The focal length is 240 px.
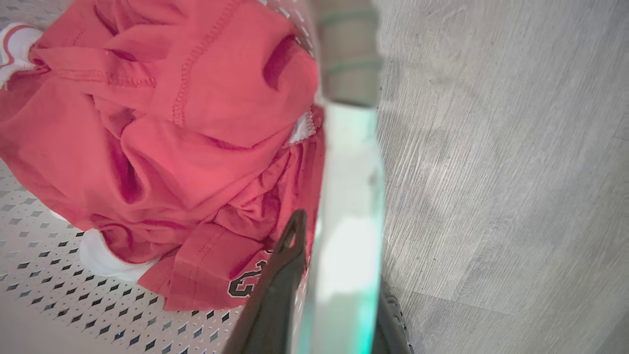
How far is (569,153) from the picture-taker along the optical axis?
0.342 meters

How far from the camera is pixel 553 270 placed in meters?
0.381

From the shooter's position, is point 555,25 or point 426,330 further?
point 426,330

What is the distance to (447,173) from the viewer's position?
1.218ft

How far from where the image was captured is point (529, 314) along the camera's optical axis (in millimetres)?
402

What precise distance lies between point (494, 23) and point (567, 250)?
37.3 centimetres

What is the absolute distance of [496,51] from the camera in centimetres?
32.7

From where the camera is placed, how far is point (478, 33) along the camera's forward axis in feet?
1.064

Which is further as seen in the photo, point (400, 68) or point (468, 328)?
point (468, 328)

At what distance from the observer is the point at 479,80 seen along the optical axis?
1.108 feet

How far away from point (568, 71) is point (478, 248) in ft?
0.955

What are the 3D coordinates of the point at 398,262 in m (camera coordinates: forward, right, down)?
(0.414, 0.148, 0.150)

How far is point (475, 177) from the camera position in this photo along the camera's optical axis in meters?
0.367

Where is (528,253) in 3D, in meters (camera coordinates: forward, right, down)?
(0.380, 0.355, 0.128)

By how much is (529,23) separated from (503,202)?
0.258 metres

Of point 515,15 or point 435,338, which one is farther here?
point 435,338

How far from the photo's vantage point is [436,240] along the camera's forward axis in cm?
39.8

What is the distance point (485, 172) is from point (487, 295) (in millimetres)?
219

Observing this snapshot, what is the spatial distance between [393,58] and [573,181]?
334 mm

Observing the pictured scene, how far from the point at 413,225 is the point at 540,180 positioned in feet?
0.662

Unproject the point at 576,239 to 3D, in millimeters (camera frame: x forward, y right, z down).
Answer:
(366, 427, 104)
